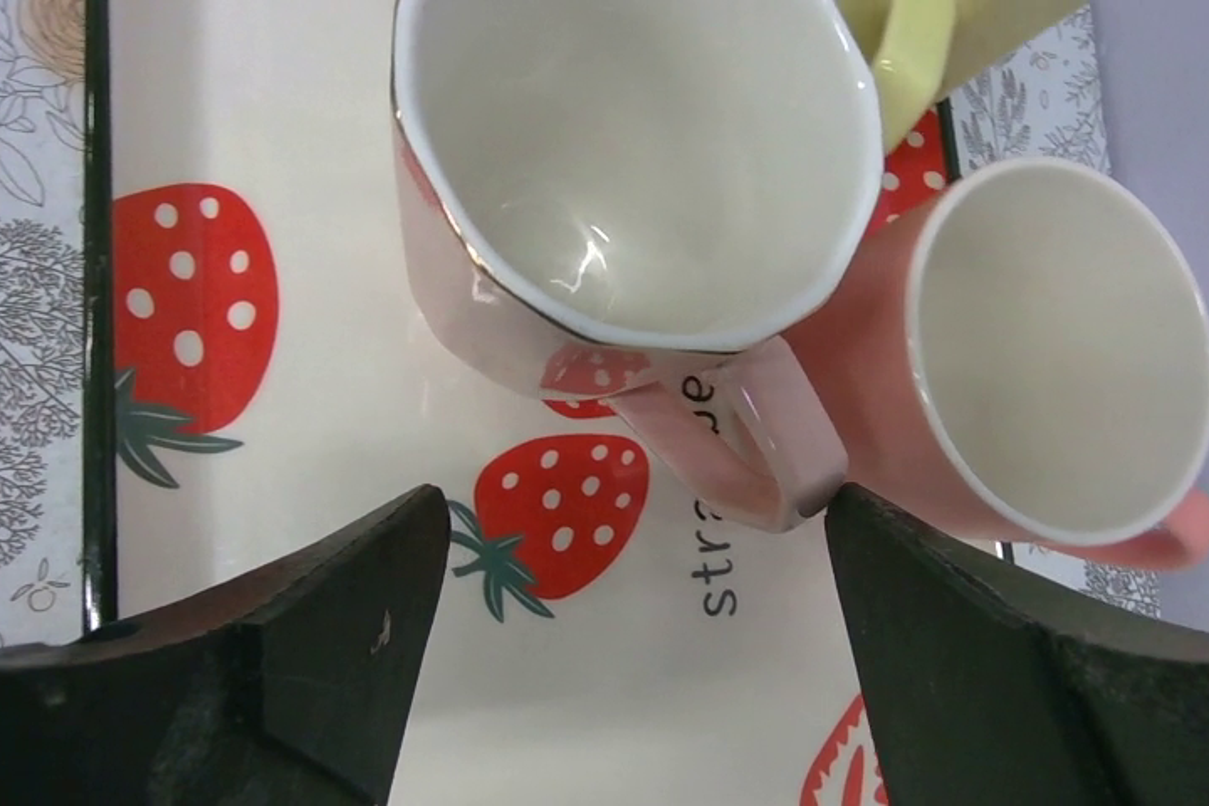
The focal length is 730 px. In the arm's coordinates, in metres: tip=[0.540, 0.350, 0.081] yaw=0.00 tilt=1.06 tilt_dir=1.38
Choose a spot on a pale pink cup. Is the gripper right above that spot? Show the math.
Pale pink cup: pixel (1006, 348)
Going straight down, the gripper lands at: (563, 507)
Offset right in the picture ~ 0.107 m
Offset up in the picture ~ 0.042 m
Picture right, in the arm's axes = (cos(yaw), sin(yaw)) = (cos(0.00), sin(0.00)) = (1.000, 0.000)
Picture up, in the arm's axes = (-sin(yaw), cos(yaw)) = (0.000, 1.000)
Move = offset right * picture right + offset up * picture up = 0.107 * (1.000, 0.000) + 0.042 * (0.000, 1.000) = (0.107, 0.042) m
Target = tip + move = (0.540, 0.350) + (0.107, 0.042) = (0.647, 0.392) m
Distance to move = sqrt(0.107**2 + 0.042**2) = 0.115 m
Lined up (within 0.02 m)? 0.115 >= 0.02, so no
